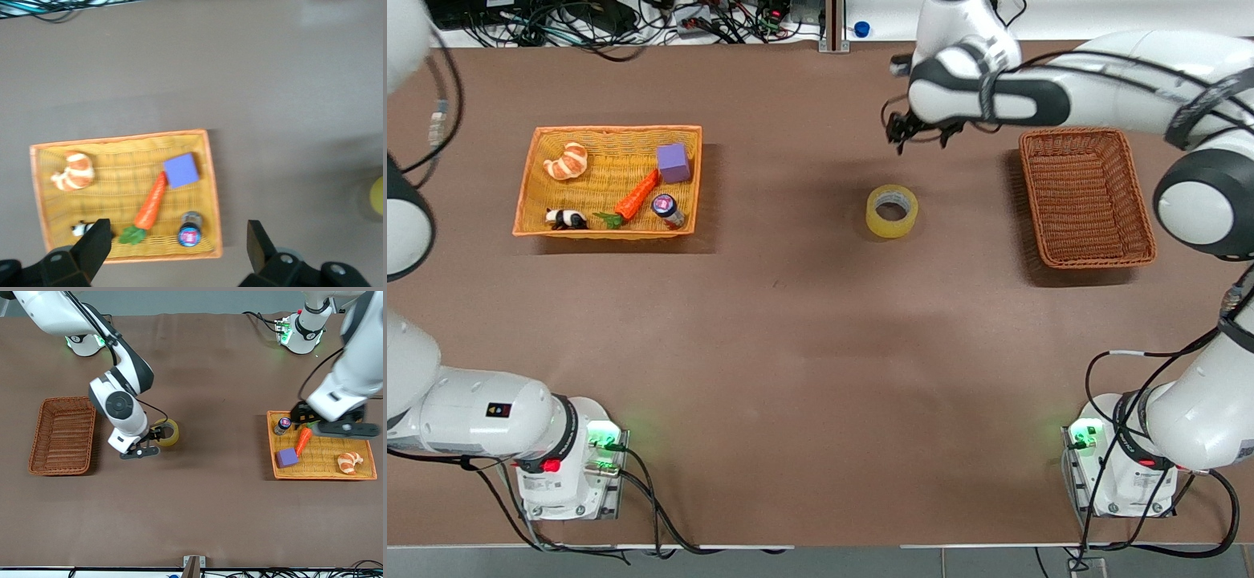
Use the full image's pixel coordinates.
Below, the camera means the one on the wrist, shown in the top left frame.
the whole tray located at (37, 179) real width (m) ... 0.280
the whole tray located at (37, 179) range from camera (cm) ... 51.6
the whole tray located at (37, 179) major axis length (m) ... 0.401
